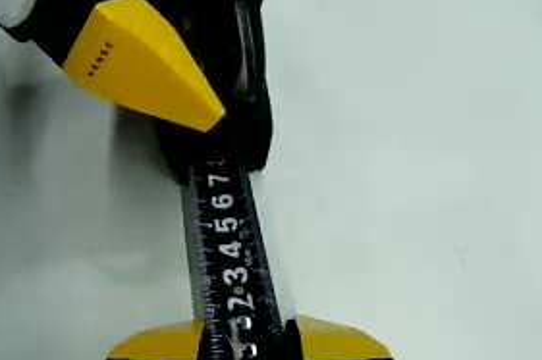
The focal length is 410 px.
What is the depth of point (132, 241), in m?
0.148
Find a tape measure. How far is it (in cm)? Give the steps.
Location: (232, 283)
Edges: (193, 275), (267, 258)
Size in pixels = sqrt((267 - 193)^2 + (275 - 258)^2) = 76 px
Actual size ≈ 2.4 cm
Depth = focal length * actual size / size in pixels = 410 * 2.4 / 76 = 12.9 cm
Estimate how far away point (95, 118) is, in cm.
19.4
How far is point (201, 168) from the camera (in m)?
0.150
